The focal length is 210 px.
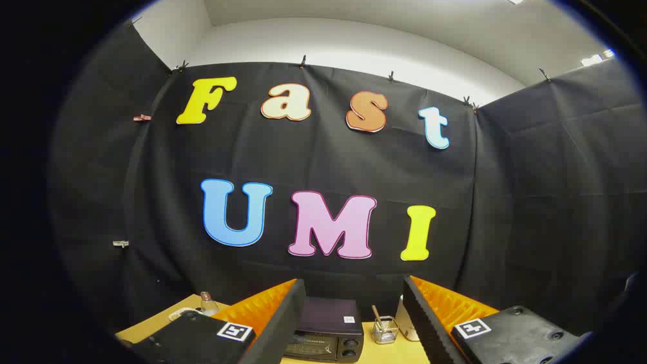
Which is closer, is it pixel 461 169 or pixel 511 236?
pixel 511 236

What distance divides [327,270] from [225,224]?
0.46 m

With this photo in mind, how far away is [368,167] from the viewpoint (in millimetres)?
815

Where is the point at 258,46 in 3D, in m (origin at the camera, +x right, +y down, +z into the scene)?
(-0.423, -0.895, 0.908)

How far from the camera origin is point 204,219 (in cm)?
76.1

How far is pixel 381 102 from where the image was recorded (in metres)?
0.86

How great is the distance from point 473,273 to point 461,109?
102.5 cm

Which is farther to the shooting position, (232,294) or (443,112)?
(443,112)

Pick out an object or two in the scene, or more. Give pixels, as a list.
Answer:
- small black toaster oven (327, 331)

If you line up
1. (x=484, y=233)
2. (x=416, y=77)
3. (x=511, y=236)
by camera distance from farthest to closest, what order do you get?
(x=416, y=77) > (x=484, y=233) > (x=511, y=236)

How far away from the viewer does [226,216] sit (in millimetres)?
769

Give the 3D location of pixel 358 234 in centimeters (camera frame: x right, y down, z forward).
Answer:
(13.3, 23.7, 77.9)

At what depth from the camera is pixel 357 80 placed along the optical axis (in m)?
0.88

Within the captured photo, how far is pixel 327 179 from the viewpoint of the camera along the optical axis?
803 mm

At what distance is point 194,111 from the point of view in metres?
0.80

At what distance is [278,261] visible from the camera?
756 millimetres

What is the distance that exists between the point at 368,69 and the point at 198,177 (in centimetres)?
101.6

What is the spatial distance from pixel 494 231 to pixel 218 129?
54.22 inches
